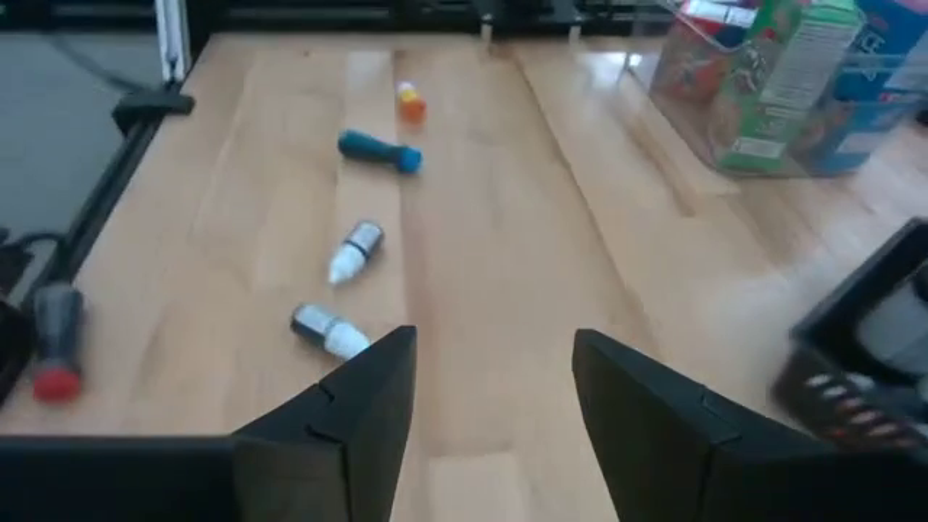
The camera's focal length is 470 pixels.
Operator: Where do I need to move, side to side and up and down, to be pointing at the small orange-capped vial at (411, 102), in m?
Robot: left by 0.05m; up by 0.04m
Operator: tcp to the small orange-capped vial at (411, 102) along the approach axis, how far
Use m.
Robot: about 0.34m
